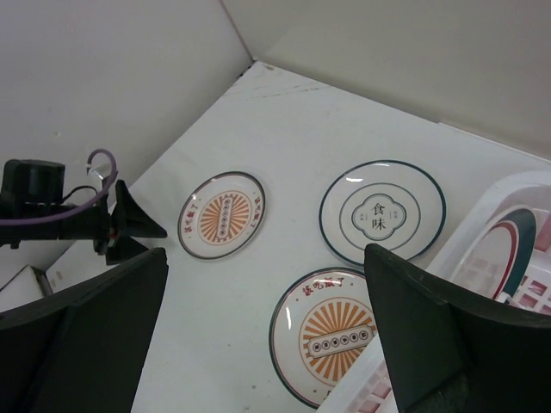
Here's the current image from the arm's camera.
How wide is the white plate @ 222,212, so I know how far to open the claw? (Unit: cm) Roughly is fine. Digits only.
18
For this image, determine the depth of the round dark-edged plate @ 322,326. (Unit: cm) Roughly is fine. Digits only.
46
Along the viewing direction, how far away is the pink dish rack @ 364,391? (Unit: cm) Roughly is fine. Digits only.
29
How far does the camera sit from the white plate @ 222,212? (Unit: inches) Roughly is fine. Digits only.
25
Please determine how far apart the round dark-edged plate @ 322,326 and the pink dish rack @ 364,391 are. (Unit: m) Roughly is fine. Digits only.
0.17
